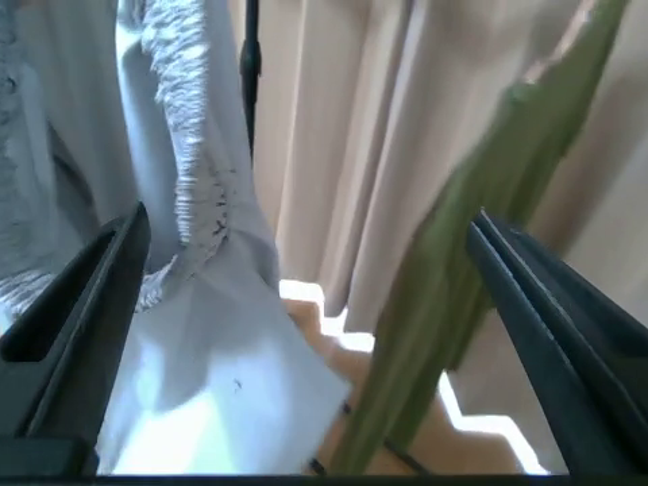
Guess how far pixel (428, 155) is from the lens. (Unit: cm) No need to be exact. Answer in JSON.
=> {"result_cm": 83}
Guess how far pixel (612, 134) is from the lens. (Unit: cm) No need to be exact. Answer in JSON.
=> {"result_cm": 61}
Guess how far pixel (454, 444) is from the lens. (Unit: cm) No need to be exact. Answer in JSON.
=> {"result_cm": 104}
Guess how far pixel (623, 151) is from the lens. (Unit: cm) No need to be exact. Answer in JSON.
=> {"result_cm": 61}
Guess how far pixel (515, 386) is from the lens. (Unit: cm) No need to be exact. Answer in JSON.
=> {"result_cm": 99}
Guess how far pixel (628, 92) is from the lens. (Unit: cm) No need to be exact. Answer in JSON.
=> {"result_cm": 57}
